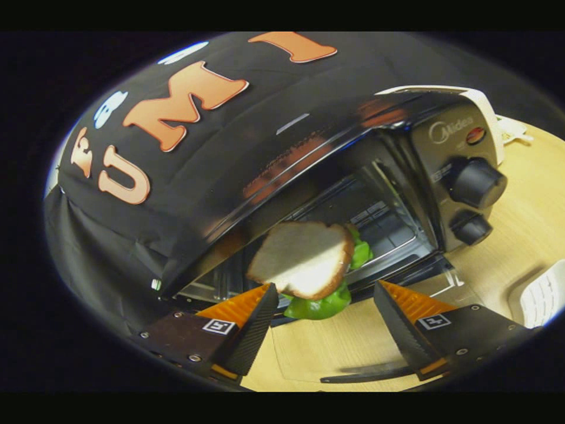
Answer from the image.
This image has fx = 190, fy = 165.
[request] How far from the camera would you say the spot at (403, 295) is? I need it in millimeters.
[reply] 94 mm
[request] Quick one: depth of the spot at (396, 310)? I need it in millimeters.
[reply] 80 mm
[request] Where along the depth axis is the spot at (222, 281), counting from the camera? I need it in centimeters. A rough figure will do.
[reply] 29 cm
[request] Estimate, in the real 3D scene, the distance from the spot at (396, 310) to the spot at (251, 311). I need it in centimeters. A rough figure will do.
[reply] 9 cm
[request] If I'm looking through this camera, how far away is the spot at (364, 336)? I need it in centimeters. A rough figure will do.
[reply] 17 cm
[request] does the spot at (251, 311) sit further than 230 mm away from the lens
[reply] no
